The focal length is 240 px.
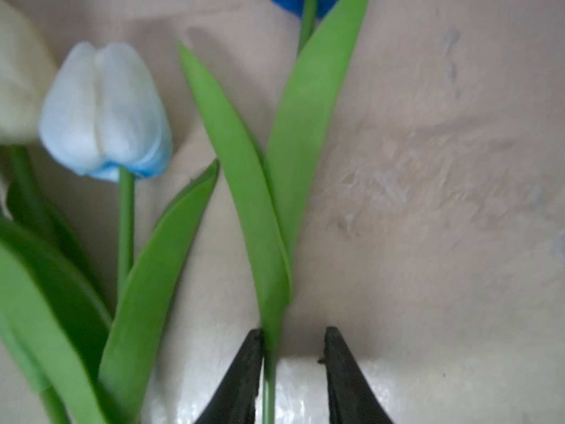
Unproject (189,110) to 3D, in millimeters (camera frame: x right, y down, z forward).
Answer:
(-37, -39, 98)

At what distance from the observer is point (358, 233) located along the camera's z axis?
0.314ft

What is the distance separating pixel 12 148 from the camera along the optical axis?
91mm

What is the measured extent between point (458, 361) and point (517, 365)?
23 millimetres

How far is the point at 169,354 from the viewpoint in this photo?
104 millimetres

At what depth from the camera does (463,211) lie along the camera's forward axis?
9.2 cm

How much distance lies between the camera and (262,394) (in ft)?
0.328

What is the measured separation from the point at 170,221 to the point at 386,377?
103mm

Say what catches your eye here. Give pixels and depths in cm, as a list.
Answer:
- tulip stem (268,382): 9.9 cm

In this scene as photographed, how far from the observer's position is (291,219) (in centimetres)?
8.8

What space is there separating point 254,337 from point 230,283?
0.075ft

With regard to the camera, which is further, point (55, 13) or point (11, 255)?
point (55, 13)

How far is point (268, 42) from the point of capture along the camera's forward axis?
95 millimetres

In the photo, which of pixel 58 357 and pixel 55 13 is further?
pixel 55 13

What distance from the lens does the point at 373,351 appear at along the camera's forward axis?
0.097 meters

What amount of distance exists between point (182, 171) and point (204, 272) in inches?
1.56

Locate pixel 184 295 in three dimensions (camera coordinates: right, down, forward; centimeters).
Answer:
(-4.1, 3.3, 10.2)
